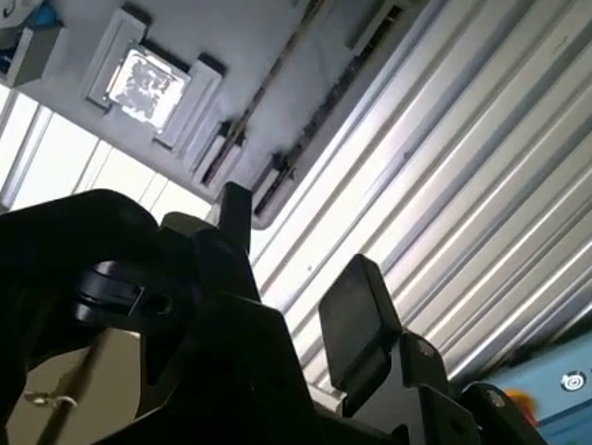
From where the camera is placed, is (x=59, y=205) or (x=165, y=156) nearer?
(x=59, y=205)

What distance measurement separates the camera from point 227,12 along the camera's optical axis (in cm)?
29.7

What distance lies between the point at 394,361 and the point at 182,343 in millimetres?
46

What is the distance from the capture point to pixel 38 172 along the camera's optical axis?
34.0cm

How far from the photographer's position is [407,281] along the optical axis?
378 mm

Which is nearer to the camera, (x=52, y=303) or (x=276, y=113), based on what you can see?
(x=52, y=303)

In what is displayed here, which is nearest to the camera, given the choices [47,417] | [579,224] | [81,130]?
[81,130]

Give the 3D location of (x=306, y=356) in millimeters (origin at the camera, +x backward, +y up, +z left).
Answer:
(-401, -101, -8)

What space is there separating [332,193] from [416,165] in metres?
0.055

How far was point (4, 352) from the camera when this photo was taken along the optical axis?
0.220 feet

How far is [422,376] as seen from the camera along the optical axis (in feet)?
0.351

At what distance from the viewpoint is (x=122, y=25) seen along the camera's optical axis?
11.46 inches

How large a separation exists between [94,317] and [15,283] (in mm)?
18

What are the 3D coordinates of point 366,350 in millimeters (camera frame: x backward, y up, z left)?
(-123, -29, -16)

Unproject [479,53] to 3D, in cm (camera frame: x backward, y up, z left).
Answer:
(-31.6, 9.5, -10.4)

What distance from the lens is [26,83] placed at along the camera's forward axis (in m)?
0.312

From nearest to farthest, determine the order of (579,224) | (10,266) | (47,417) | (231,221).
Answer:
(10,266)
(231,221)
(579,224)
(47,417)

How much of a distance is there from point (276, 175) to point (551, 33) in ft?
0.566

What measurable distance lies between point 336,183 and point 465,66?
0.100 meters

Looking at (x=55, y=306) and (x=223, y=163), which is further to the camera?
(x=223, y=163)

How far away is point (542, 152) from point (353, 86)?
126 millimetres

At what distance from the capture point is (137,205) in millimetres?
109

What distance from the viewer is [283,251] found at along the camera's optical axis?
36.6 centimetres
